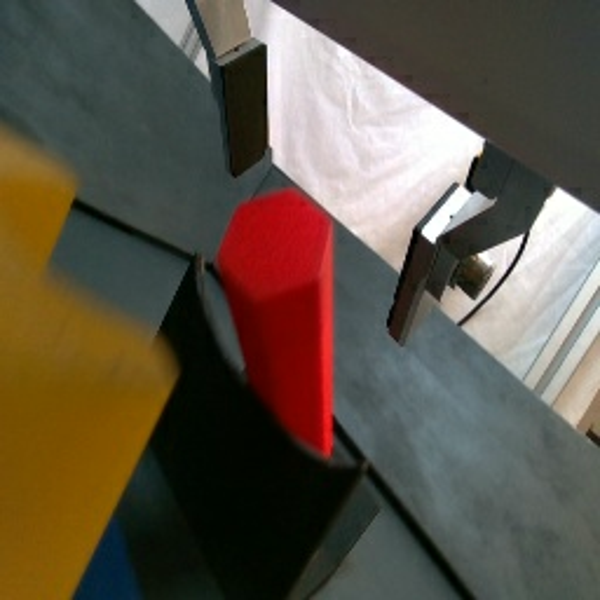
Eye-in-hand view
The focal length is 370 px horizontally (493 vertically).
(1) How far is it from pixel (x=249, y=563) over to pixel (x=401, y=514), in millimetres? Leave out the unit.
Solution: 226
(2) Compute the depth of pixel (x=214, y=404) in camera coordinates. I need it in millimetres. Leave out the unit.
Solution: 176
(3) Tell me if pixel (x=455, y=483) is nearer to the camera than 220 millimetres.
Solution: no
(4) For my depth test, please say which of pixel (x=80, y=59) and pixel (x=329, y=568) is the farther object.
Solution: pixel (x=80, y=59)
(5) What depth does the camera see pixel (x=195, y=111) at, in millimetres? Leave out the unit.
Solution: 493
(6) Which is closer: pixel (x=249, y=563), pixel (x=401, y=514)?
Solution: pixel (x=249, y=563)
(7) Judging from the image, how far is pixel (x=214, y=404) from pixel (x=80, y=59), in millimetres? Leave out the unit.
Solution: 332
